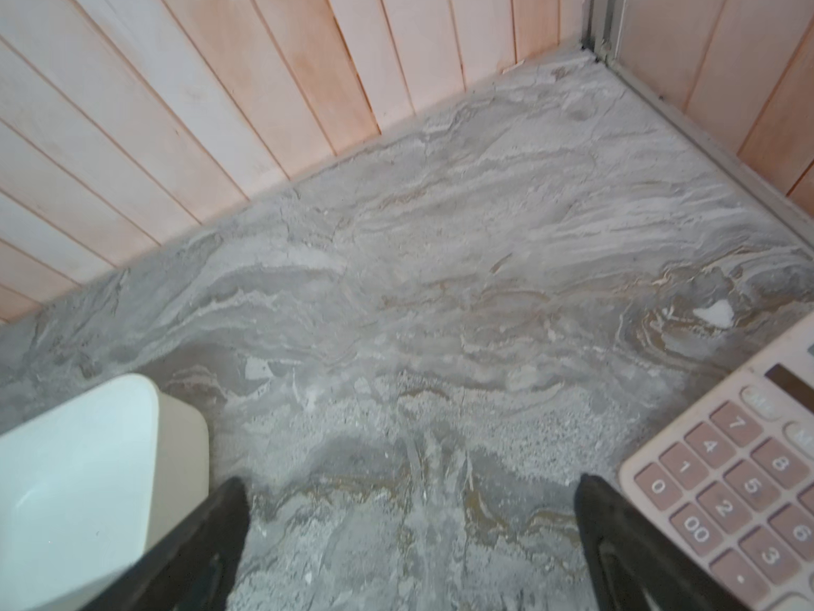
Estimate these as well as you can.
The distance separating the pink calculator at (791, 480) from the fingertips is 19.9 centimeters.
